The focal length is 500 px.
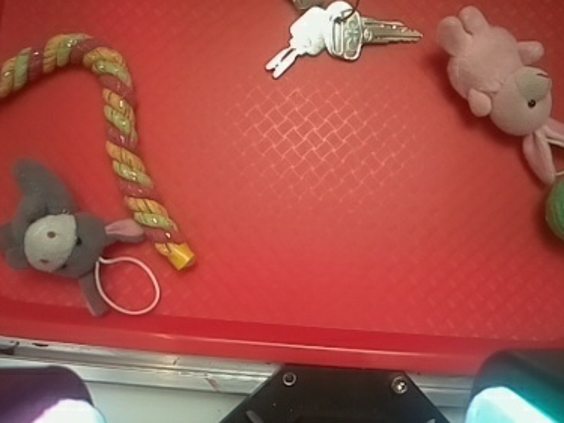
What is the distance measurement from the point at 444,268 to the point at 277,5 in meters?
0.187

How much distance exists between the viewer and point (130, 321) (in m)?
0.276

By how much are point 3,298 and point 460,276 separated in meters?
0.268

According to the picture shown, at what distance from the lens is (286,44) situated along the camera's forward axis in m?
0.299

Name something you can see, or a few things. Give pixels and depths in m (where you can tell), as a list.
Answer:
- multicolored rope (121, 116)
- grey plush toy (47, 237): 0.248 m
- red tray (265, 298): 0.284 m

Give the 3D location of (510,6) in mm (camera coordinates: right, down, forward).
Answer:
(142, -127, 303)

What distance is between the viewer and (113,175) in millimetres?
289

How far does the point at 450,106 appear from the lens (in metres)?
0.296

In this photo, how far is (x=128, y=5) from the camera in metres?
0.302

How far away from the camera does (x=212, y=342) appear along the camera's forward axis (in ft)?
0.885

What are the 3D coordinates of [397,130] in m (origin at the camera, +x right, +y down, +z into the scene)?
(0.068, -0.048, 0.294)

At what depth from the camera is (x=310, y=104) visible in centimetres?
29.6

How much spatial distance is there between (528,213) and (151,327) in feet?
0.744

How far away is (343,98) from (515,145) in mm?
105

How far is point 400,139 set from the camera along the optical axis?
29.4 cm
